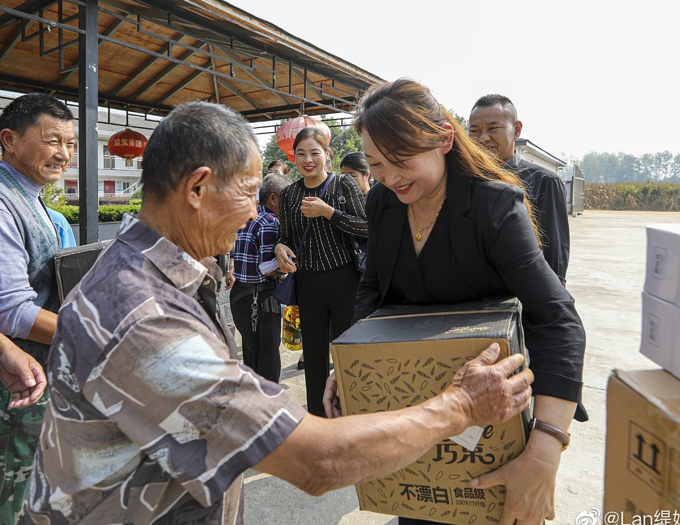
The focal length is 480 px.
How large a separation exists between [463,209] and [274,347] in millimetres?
2272

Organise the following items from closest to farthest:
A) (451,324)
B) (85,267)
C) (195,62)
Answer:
1. (451,324)
2. (85,267)
3. (195,62)

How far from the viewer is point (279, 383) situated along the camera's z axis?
12.6ft

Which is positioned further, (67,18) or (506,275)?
(67,18)

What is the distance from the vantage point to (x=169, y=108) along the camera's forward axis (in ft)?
23.8

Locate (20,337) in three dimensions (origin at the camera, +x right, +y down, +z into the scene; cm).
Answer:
(-119, 28, 178)

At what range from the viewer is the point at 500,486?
121cm

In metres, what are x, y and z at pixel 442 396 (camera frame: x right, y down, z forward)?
(0.22, 0.29, 1.04)

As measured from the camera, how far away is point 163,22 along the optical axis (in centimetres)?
444

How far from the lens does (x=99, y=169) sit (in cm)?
4037

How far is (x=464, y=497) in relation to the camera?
1.24 meters

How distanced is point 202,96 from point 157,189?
657cm

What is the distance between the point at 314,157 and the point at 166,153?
2.20 m

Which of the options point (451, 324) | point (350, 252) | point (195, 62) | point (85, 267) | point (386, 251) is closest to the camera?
point (451, 324)

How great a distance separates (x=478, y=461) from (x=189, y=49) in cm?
483

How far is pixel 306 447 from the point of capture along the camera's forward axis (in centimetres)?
86

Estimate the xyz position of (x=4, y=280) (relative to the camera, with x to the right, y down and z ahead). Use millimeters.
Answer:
(-1222, 66, 1740)

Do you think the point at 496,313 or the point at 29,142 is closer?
the point at 496,313

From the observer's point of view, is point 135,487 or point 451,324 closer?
point 135,487

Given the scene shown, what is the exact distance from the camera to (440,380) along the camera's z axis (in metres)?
1.16

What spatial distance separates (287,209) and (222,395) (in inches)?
96.3

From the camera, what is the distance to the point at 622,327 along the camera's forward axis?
18.2ft

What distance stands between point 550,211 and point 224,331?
82.2 inches
